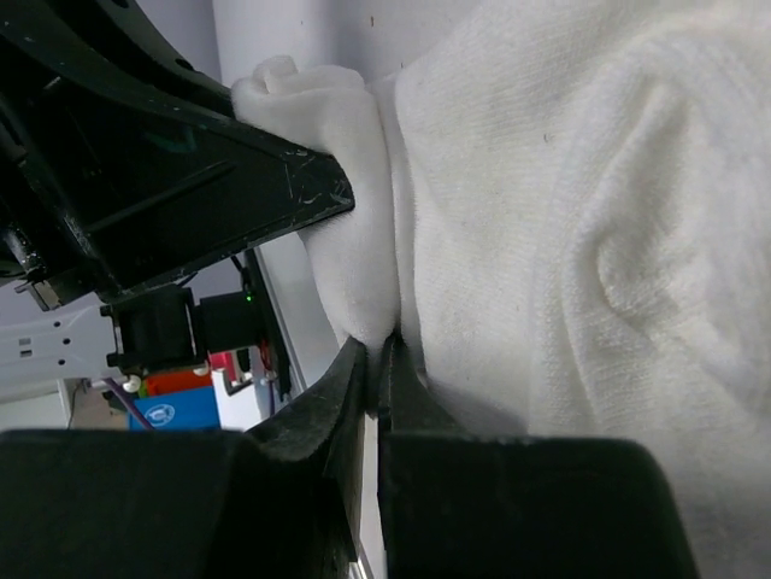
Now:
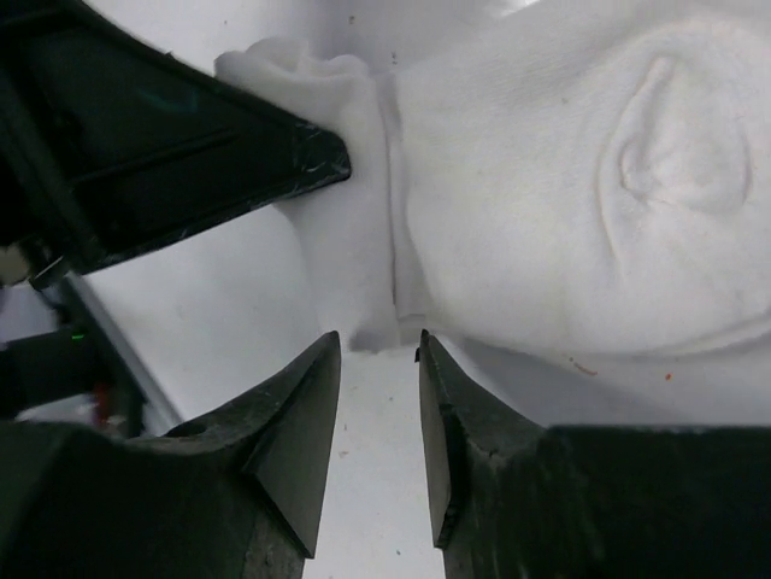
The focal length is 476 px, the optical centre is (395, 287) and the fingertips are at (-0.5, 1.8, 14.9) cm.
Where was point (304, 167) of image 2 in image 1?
[300, 198]
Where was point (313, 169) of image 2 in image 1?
[310, 201]
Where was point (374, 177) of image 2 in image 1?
[373, 206]
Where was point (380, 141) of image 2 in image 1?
[379, 163]
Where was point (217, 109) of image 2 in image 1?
[212, 143]
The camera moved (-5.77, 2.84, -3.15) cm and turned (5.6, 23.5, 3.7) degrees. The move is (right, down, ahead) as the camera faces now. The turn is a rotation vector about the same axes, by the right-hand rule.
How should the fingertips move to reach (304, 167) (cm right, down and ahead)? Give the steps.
Same point in image 1: (300, 198)
Lens distortion: small
Without the rotation = (300, 198) rotated by (-5.6, -23.5, -3.7) degrees = (62, 248)
Parallax in x = 62 - 304 = -242 px
Pixels from centre = 62 - 395 = -333 px
Depth = (focal length * move right - pixels from centre * move ahead) / parallax = (476 * (-5.77) - (-333) * (-3.15)) / (-242) = (-2746.52 - 1048.95) / (-242) = -3795.47 / (-242) = 15.7 cm
Right of the camera = (x - centre x) * depth / focal length = (304 - 395) * 15.7 / 476 = -3.0 cm
Down from the camera = (y - centre y) * depth / focal length = (167 - 287) * 15.7 / 476 = -4.0 cm
Offset = (right, down, depth) - fingertips = (-3.0, -4.0, 15.7) - (-0.5, 1.8, 14.9) = (-2.5, -5.8, 0.8) cm
Would the fingertips close on that exact spot? no
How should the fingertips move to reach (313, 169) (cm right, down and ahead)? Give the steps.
Same point in image 1: (310, 201)
Lens distortion: small
Without the rotation = (310, 201) rotated by (-5.6, -23.5, -3.7) degrees = (76, 251)
Parallax in x = 76 - 313 = -237 px
Pixels from centre = 76 - 395 = -319 px
Depth = (focal length * move right - pixels from centre * move ahead) / parallax = (476 * (-5.77) - (-319) * (-3.15)) / (-237) = (-2746.52 - 1004.85) / (-237) = -3751.37 / (-237) = 15.8 cm
Right of the camera = (x - centre x) * depth / focal length = (313 - 395) * 15.8 / 476 = -2.7 cm
Down from the camera = (y - centre y) * depth / focal length = (169 - 287) * 15.8 / 476 = -3.9 cm
Offset = (right, down, depth) - fingertips = (-2.7, -3.9, 15.8) - (-0.5, 1.8, 14.9) = (-2.2, -5.7, 0.9) cm
Would the fingertips close on that exact spot? no
